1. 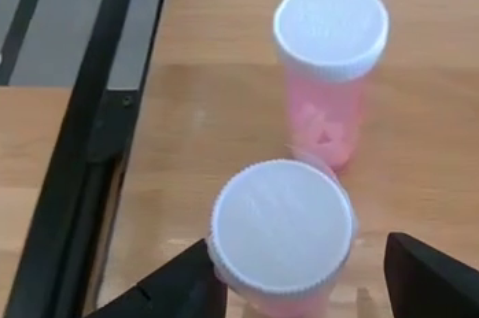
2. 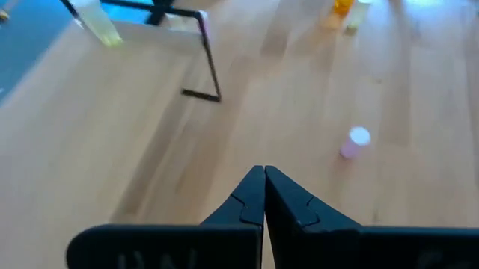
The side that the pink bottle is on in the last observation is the right.
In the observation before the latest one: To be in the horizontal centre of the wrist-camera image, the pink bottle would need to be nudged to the left.
